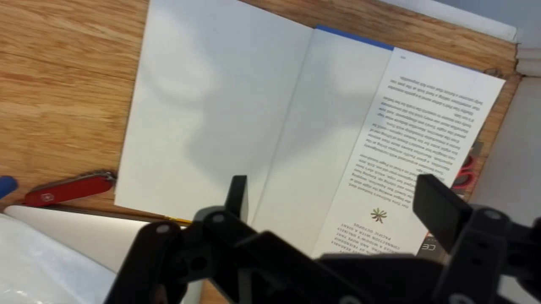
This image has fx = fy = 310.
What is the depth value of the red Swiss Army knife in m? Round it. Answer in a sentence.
That's 0.33 meters.
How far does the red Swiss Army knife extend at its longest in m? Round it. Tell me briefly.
0.11 meters or so.
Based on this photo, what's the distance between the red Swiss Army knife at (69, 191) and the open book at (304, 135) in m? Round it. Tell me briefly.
Roughly 0.26 meters.
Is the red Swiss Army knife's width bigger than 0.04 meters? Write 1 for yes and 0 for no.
0
